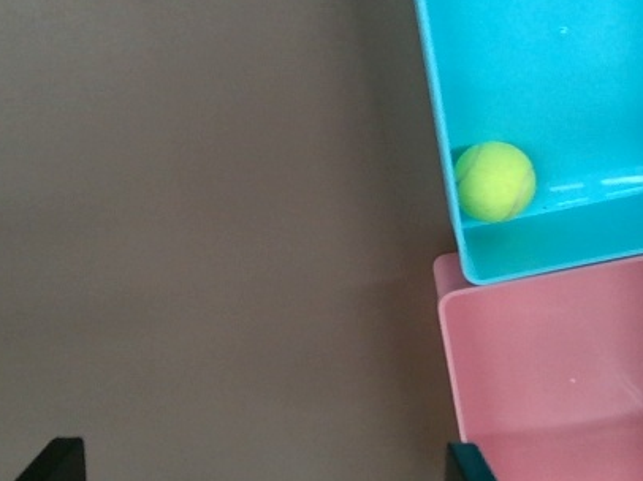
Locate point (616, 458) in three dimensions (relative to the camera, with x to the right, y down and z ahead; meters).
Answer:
(0.298, 0.220, 0.622)

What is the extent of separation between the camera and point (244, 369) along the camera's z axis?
1.982 ft

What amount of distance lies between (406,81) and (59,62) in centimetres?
29.0

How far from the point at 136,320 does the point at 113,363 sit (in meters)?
0.06

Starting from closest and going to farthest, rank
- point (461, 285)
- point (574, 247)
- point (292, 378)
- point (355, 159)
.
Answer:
point (574, 247) → point (461, 285) → point (355, 159) → point (292, 378)

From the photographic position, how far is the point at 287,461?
2.105 ft

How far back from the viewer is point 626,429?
2.002 feet

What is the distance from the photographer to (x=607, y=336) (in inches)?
22.65

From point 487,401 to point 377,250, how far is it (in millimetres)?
192

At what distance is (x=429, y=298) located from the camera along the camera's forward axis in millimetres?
572

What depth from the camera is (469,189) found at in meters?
0.49

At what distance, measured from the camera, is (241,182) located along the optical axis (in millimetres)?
538

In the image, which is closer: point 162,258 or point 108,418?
point 162,258

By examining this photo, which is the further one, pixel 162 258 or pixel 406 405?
pixel 406 405

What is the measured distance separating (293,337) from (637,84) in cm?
37.1

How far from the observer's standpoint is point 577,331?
0.57 metres

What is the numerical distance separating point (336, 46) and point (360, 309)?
238mm

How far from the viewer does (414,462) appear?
63.7 cm

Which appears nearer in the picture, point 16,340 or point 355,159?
point 355,159

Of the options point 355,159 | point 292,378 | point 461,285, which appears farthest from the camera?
point 292,378

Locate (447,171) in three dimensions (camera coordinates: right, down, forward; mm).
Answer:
(87, -48, 427)

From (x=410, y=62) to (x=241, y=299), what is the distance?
0.860 feet

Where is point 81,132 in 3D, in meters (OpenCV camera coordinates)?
(-0.209, -0.094, 0.527)
